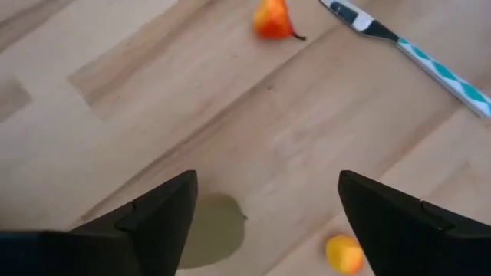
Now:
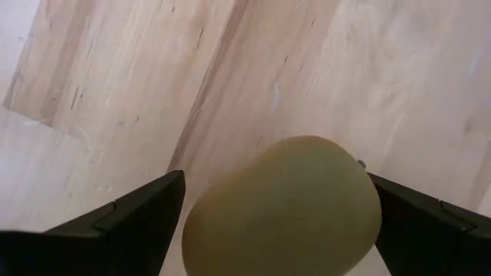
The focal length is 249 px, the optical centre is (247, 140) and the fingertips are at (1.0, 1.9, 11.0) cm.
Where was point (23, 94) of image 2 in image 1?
[83, 77]
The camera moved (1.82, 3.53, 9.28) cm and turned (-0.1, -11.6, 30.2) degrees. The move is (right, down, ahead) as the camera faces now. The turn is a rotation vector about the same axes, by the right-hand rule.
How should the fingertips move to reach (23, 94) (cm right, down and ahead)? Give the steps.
In image 1: (83, 77)
Lens distortion: small
Corrected for the turn = (83, 77) rotated by (0.1, 11.6, -30.2) degrees = (138, 153)
Parallax in x = 138 − 23 = 115 px
Pixels from centre = 138 − 247 = -109 px
Depth = (focal length × move right − pixels from centre × move ahead) / parallax = (249 × 1.82 − (-109) × 9.28) / 115 = (453.18 − (-1011.52)) / 115 = 1464.7 / 115 = 12.7 cm
Right of the camera ≈ -11.6 cm
Down from the camera ≈ -2.4 cm
Offset = (right, down, depth) − fingertips = (-11.6, -2.4, 12.7) − (1.0, 1.9, 11.0) = (-12.6, -4.3, 1.7) cm
Would closing now pinch that exact spot? no
